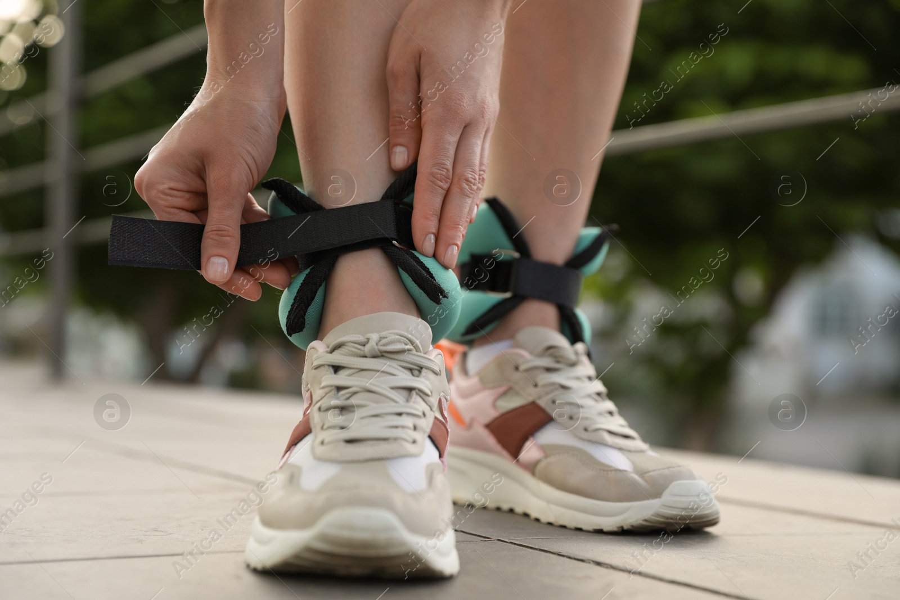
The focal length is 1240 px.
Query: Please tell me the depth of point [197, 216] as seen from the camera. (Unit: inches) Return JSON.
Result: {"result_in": 29.1}
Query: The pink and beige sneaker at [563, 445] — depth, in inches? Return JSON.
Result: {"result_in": 31.9}
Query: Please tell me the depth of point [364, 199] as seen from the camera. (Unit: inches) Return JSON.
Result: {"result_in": 28.2}
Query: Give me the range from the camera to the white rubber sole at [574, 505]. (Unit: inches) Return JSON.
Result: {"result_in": 30.8}
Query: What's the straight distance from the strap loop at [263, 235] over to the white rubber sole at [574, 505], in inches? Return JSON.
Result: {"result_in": 10.1}
